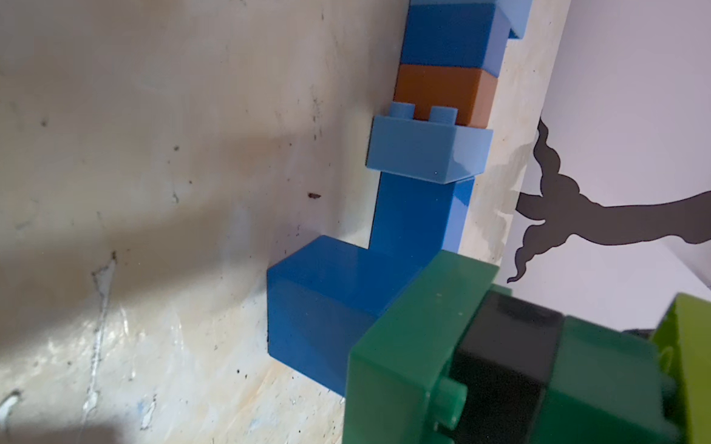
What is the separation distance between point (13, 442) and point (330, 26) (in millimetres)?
121

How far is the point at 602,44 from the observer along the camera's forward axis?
0.605 m

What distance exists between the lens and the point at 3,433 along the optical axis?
61 mm

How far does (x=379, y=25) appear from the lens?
5.87 inches

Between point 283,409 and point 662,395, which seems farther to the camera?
point 283,409

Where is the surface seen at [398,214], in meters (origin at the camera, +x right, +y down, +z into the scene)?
(0.017, -0.003, 0.180)

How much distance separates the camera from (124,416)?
0.084 meters

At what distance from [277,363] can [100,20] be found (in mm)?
111

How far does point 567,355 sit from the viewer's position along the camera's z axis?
10.2cm

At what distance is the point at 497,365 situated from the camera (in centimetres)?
9.5

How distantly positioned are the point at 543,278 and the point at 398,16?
0.621 m

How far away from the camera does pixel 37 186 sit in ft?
0.193

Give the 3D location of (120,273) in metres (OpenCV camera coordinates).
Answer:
(-0.048, 0.010, 0.076)

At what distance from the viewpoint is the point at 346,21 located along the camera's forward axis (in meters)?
0.130

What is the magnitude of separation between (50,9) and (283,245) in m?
0.082

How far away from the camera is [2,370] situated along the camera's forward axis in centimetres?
5.9

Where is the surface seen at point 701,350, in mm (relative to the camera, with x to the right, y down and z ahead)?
(81, 29, 110)

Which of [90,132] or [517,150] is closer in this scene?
[90,132]

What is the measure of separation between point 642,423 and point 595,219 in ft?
2.067

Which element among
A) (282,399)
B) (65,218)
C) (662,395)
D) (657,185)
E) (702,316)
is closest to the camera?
(65,218)

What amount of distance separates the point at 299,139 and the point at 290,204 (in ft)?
0.060

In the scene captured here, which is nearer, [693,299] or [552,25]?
[693,299]

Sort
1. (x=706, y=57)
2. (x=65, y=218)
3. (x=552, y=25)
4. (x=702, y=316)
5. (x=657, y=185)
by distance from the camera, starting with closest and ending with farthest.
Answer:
(x=65, y=218) < (x=702, y=316) < (x=552, y=25) < (x=706, y=57) < (x=657, y=185)
